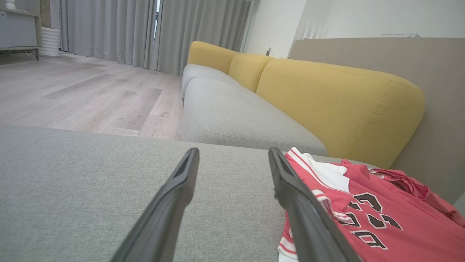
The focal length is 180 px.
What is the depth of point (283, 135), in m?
0.67
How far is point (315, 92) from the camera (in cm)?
91.9
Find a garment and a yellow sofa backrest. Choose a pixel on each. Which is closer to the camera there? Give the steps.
Garment: at (397, 229), depth ≈ 25.6 cm
Yellow sofa backrest: at (357, 106), depth ≈ 69.4 cm
Comparison: 25.6 < 69.4
Answer: garment
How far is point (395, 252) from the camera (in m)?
0.23
